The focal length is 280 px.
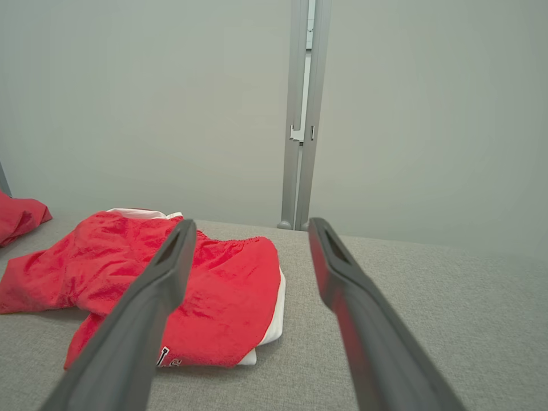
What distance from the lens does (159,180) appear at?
2.624 ft

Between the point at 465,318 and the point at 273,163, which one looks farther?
the point at 273,163

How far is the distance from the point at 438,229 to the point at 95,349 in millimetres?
819

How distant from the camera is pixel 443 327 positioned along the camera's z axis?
11.85 inches

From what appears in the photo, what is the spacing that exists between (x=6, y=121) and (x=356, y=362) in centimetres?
117.3

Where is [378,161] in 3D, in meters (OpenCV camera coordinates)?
(0.247, -0.104, 0.701)

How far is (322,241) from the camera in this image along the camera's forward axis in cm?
9.5

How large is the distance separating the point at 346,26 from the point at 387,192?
1.270 feet

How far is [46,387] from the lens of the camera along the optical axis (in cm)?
20.7

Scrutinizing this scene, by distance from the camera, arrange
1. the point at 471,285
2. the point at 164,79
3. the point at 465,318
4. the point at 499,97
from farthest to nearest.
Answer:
the point at 164,79 > the point at 499,97 > the point at 471,285 > the point at 465,318

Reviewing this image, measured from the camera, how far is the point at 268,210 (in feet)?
2.59

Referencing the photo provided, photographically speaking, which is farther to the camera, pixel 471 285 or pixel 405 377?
pixel 471 285

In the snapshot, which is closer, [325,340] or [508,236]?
[325,340]

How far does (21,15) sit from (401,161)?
1.06 m

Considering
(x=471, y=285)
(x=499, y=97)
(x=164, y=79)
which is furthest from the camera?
(x=164, y=79)

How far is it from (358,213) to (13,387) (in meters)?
0.71

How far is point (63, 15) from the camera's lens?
65.2cm

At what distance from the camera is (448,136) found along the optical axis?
2.157ft

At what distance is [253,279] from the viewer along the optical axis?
0.29m

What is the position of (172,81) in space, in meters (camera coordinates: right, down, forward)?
(-0.258, -0.316, 0.688)

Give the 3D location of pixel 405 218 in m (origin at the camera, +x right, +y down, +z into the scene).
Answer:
(0.327, 0.032, 0.745)

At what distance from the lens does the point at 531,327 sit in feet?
1.02

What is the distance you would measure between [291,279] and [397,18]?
0.57m
